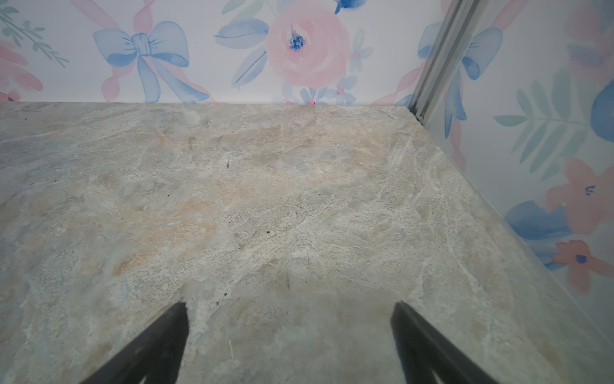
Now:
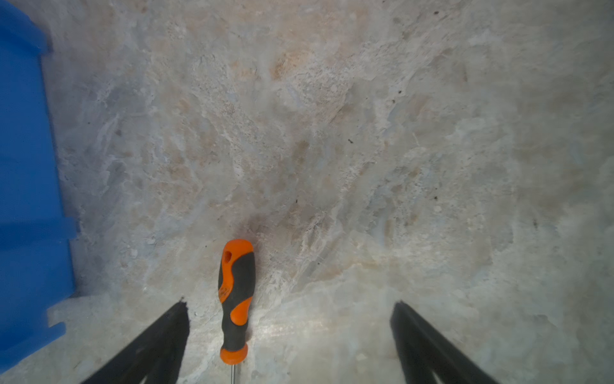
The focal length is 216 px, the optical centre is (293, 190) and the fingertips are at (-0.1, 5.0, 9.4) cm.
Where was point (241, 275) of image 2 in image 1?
out of view
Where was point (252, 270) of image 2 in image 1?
out of view
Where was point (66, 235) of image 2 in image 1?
out of view
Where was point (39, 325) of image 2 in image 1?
out of view
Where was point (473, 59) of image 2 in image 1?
[295, 269]
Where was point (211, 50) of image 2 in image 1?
[74, 246]
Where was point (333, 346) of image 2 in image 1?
out of view
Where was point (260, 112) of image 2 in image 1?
[81, 306]
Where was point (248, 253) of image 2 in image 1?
out of view
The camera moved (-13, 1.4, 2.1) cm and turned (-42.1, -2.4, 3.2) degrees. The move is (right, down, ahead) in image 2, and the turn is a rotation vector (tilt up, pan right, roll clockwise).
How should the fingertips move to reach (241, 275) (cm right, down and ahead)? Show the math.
In image 1: out of view, so can't triangulate
Estimated depth ≈ 14.5 cm
Right of the camera ≈ -3.4 cm
Down from the camera ≈ 5.4 cm
From the fingertips = (right, down, depth) - fingertips = (-3.4, 5.4, 14.5) - (-0.1, 5.0, 9.4) = (-3.3, 0.4, 5.1) cm
Is that point where the fingertips would close? no
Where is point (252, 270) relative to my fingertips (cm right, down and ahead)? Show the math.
In image 1: out of view, so can't triangulate
Estimated depth ≈ 15.1 cm
Right of the camera ≈ -2.9 cm
Down from the camera ≈ 5.2 cm
From the fingertips = (right, down, depth) - fingertips = (-2.9, 5.2, 15.1) - (-0.1, 5.0, 9.4) = (-2.8, 0.2, 5.7) cm
Is that point where the fingertips would close? no
